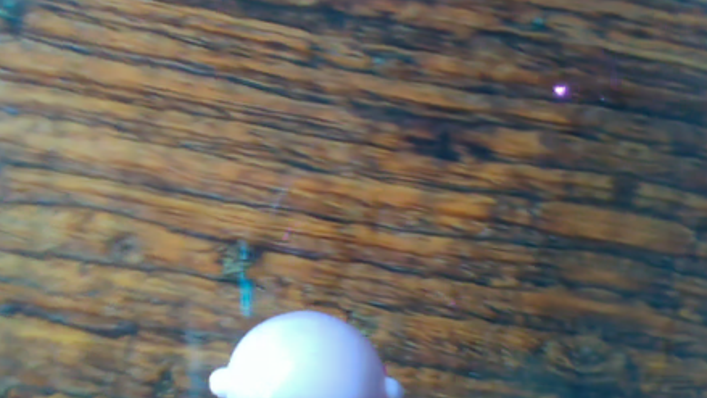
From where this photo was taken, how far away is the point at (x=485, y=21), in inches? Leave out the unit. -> 15
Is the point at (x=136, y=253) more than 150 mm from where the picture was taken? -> Yes.
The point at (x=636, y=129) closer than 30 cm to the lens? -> No.
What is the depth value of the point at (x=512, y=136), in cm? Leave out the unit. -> 39
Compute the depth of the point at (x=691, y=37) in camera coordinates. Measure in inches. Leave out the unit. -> 15
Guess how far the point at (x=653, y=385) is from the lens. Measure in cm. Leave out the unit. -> 40
